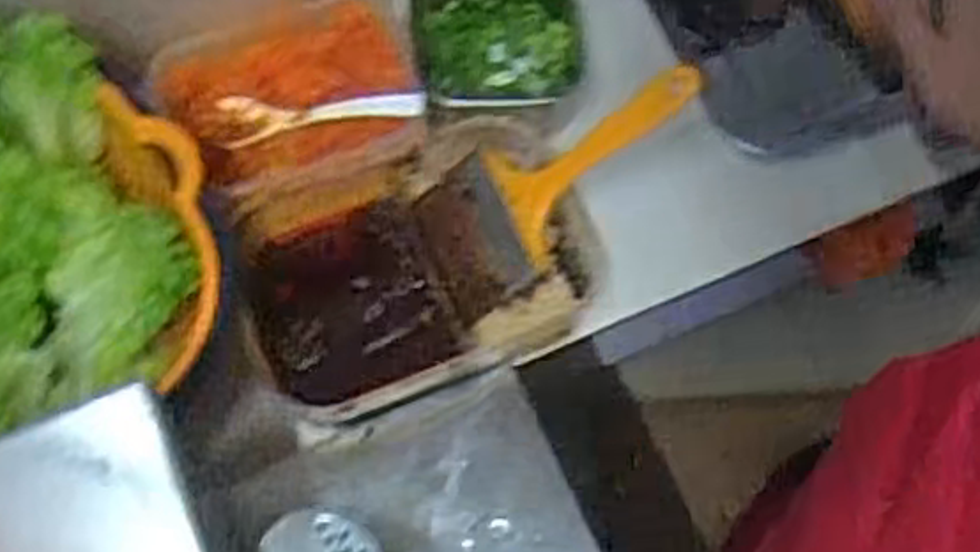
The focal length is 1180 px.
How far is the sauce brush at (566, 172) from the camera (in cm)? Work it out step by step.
Opposite edges: (490, 181), (702, 86)
Actual size across the line of sight: about 13.2 cm
Size in the image = sqrt((702 - 490)^2 + (181 - 86)^2) = 232 px
Depth = focal length * actual size / size in the image = 1180 * 13.2 / 232 = 67.1 cm
